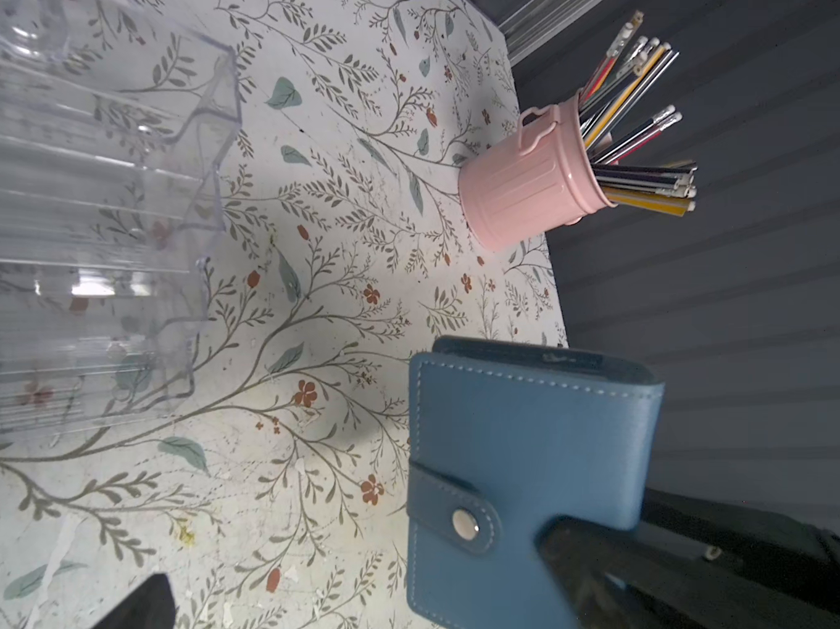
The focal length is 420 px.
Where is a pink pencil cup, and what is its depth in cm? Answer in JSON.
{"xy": [531, 190], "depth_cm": 36.0}
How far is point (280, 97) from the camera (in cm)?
27.1
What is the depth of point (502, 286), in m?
0.44
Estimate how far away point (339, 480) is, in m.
0.25
